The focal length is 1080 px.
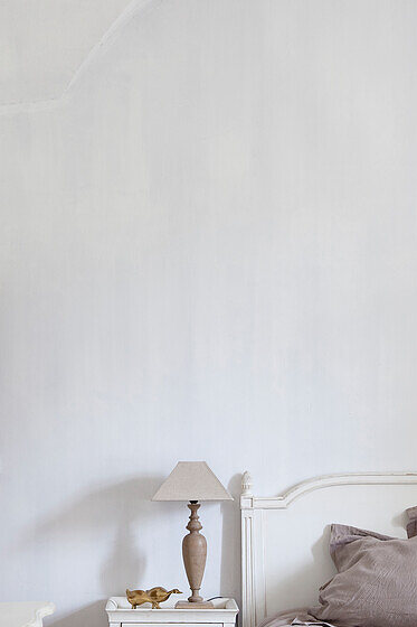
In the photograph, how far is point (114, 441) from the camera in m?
4.33

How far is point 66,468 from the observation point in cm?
431

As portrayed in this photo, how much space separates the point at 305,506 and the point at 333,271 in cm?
95

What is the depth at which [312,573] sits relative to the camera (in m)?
4.26

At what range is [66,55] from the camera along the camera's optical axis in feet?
14.0

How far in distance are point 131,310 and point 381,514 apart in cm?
129

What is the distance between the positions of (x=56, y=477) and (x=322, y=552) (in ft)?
3.63

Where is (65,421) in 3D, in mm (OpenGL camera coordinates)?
(-578, -435, -4326)

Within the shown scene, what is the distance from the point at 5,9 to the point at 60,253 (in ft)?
3.13

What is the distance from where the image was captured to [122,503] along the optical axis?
14.1ft

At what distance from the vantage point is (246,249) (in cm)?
442

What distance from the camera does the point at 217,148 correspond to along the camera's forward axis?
4.46 meters

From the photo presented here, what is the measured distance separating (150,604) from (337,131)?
6.67ft

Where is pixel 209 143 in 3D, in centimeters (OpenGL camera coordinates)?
(0, 69, -446)

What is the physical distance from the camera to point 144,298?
438 centimetres

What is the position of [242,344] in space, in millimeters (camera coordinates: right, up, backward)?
(135, -126, -4383)

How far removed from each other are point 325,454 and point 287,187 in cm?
109

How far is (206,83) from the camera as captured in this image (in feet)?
14.7
